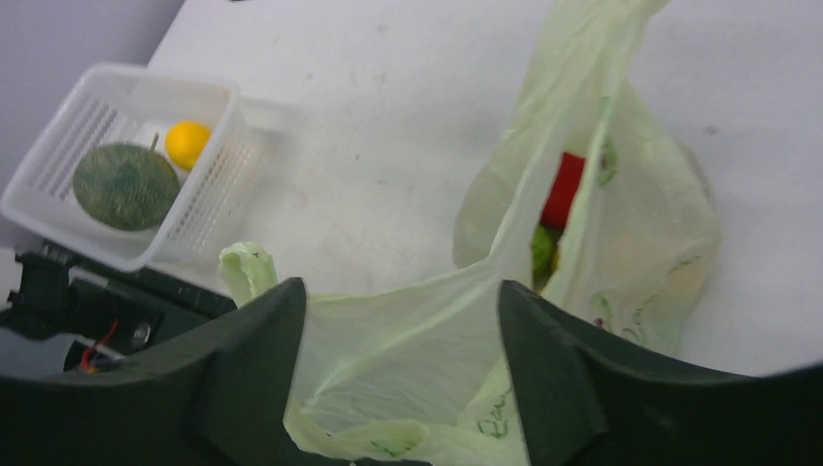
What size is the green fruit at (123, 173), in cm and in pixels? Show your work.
Real size ≈ 11.4 cm
Edges: (119, 143), (133, 230)
Size in pixels = sqrt((133 - 119)^2 + (230 - 143)^2) = 88 px
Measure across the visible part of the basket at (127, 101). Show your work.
Real size ≈ 27.2 cm
Edges: (97, 259), (180, 73)
Size in pixels = sqrt((180 - 97)^2 + (259 - 73)^2) = 204 px
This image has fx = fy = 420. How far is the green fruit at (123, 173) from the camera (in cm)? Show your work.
Depth = focal length * real size / size in pixels = 420 * 11.4 / 88 = 54.4 cm
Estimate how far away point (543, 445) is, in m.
0.101
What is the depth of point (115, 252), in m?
0.508
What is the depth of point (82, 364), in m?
0.574
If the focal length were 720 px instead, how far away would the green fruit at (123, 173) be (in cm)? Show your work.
Depth = focal length * real size / size in pixels = 720 * 11.4 / 88 = 93.3 cm
